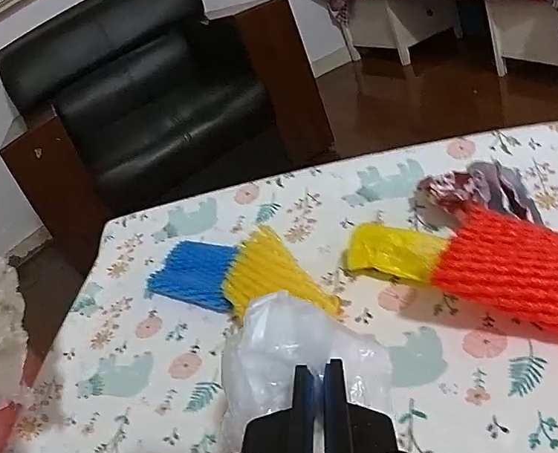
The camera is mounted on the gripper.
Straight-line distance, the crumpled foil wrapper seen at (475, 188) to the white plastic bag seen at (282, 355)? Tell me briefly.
roughly 189 mm
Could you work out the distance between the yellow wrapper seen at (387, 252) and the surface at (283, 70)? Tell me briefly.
1141 mm or so.
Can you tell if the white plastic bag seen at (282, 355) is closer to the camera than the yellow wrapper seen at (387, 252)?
Yes.
